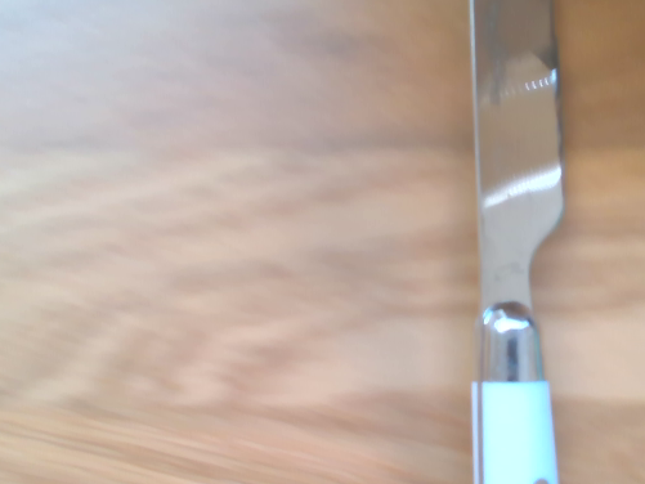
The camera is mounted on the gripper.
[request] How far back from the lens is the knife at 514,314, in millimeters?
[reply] 154 millimeters.
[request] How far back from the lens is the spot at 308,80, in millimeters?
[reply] 160 millimeters.
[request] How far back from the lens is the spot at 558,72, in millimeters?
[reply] 160 millimeters.
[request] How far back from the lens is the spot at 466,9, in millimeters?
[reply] 161 millimeters.
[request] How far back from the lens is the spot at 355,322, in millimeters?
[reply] 158 millimeters.
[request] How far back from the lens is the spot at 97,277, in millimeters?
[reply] 159 millimeters.
